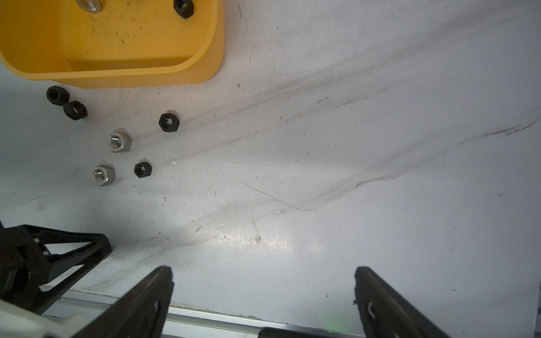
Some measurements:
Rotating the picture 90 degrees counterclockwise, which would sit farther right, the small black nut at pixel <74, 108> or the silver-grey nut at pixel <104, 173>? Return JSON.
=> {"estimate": "the silver-grey nut"}
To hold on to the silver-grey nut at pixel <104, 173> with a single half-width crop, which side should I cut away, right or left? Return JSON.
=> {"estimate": "right"}
